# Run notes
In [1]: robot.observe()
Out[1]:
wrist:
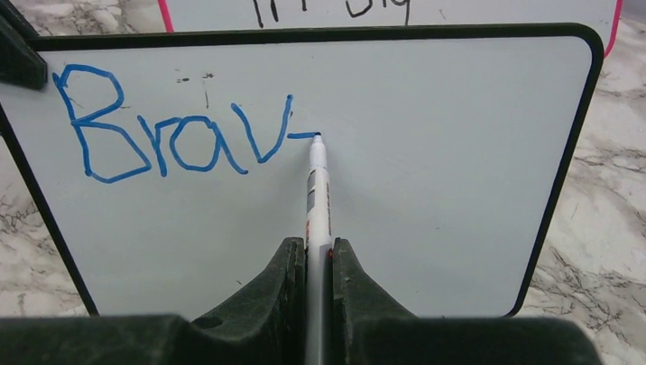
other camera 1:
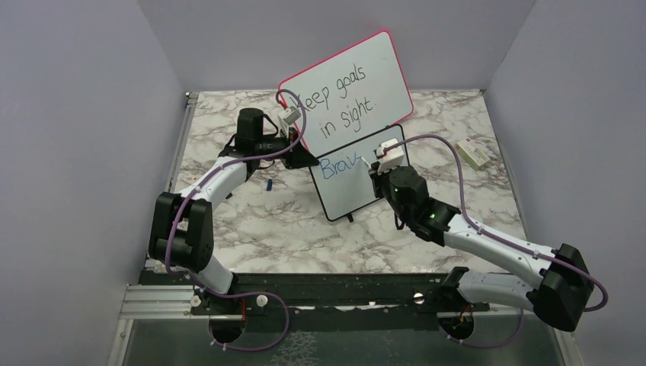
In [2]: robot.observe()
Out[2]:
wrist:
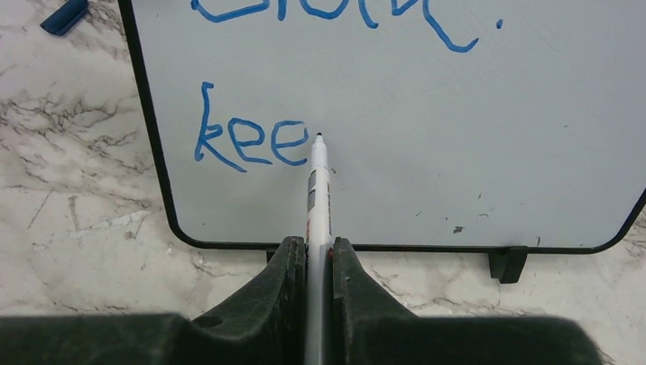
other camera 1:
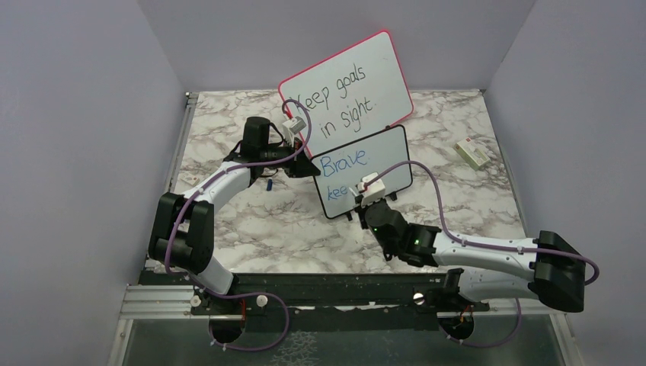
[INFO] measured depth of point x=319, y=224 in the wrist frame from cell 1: 15.0 cm.
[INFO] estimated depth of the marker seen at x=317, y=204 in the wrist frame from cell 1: 16.0 cm.
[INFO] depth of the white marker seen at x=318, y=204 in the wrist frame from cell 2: 15.8 cm.
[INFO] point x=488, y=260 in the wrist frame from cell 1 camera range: 25.0 cm.
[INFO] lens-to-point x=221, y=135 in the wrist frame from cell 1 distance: 20.1 cm.
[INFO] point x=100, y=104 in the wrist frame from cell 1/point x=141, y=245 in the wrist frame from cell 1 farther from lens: Point x=141, y=245 in the wrist frame from cell 1.
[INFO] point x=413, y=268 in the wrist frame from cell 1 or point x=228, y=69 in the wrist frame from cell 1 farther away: Point x=413, y=268 in the wrist frame from cell 1.
